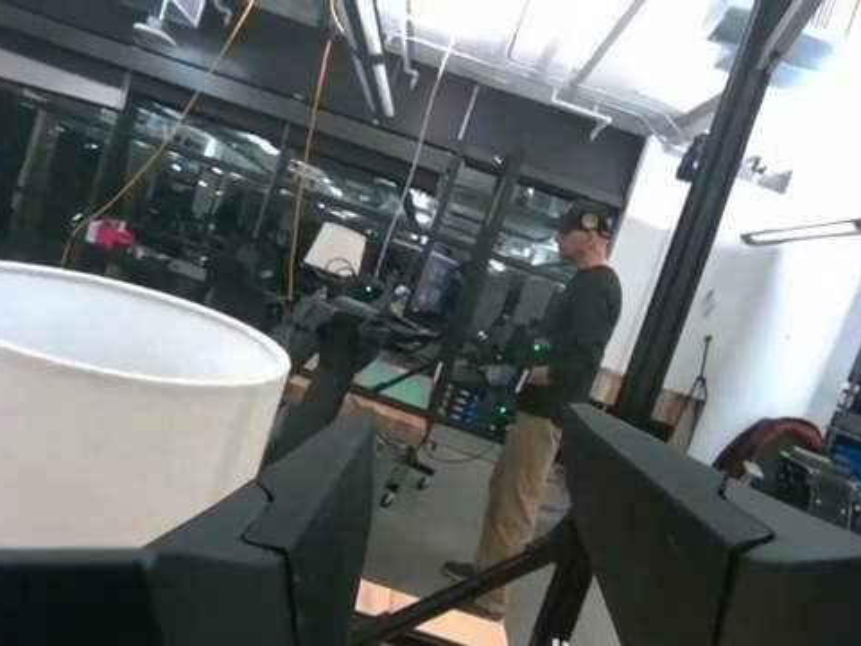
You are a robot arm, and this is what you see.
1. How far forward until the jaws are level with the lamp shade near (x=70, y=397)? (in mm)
75 millimeters
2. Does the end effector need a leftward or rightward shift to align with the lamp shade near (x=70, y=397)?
left
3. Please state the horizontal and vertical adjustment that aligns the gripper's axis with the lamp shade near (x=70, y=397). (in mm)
left 127 millimeters, down 31 millimeters
